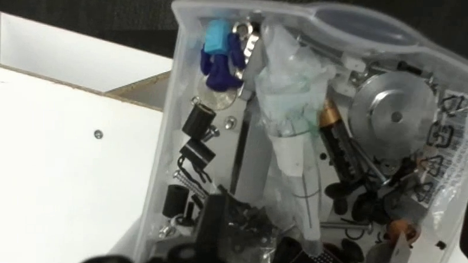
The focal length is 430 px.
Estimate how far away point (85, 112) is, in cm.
36.0
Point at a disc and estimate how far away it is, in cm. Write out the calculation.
Position in the image: (387, 99)
Edge pixels: (375, 159), (404, 73)
Span in pixels = sqrt((404 - 375)**2 + (159 - 73)**2) = 91 px
Real span ~ 4.6 cm
Depth = focal length * real span / span in pixels = 430 * 4.6 / 91 = 21.7 cm
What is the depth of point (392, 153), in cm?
22.9
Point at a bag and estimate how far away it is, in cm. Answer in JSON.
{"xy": [295, 89], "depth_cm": 20.9}
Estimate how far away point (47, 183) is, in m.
0.385
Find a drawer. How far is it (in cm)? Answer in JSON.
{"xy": [251, 7], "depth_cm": 18.5}
